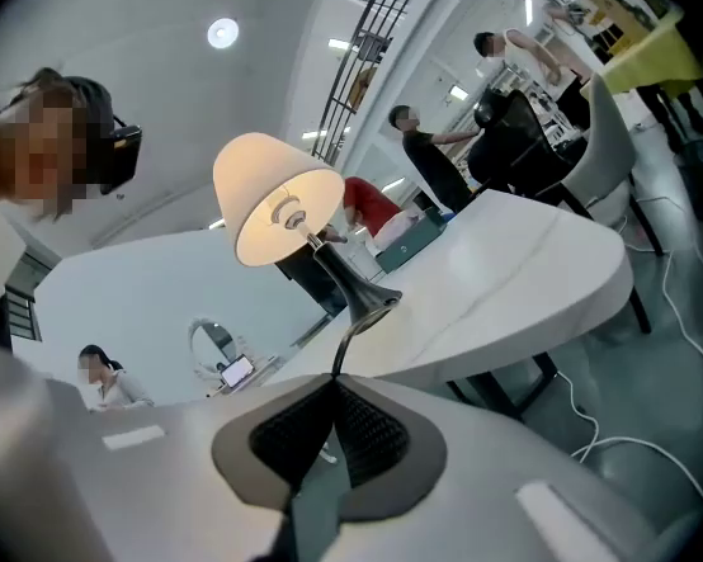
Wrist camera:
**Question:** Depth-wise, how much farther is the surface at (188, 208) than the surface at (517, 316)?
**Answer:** 3.8 m

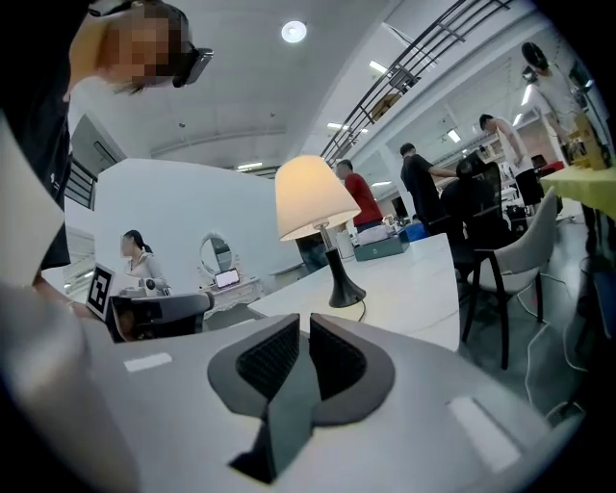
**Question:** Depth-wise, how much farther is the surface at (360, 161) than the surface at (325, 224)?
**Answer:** 2.7 m

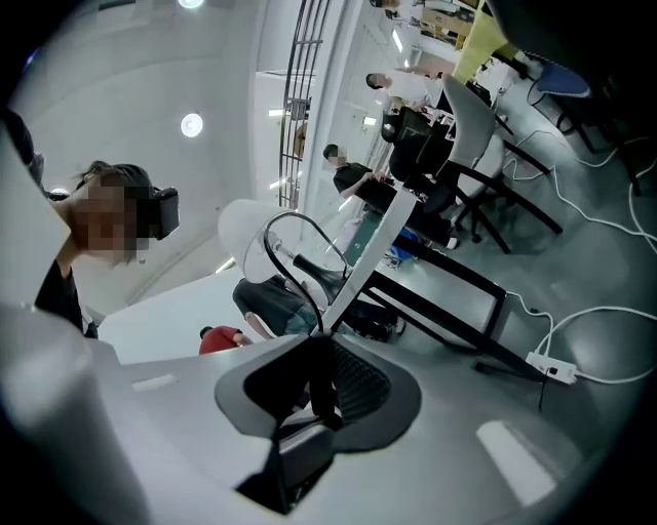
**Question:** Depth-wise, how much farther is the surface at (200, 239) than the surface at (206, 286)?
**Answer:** 2.2 m

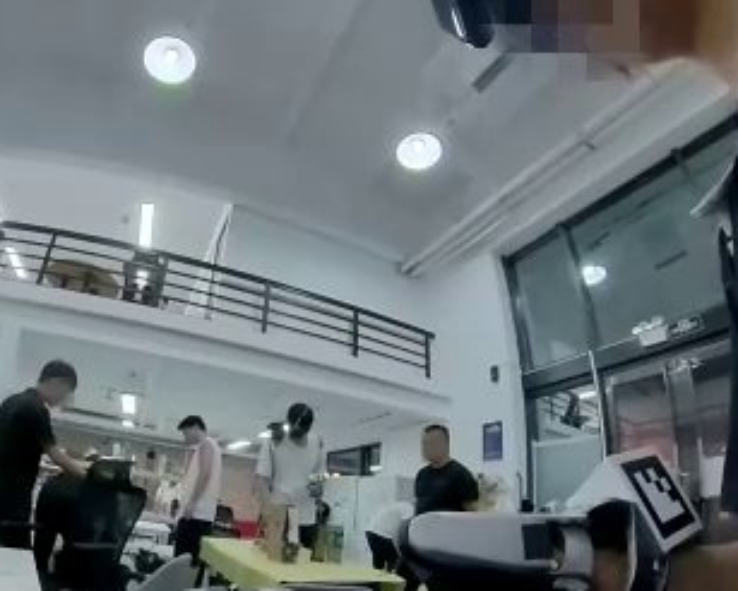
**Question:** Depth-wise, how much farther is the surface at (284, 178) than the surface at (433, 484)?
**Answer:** 2.5 m

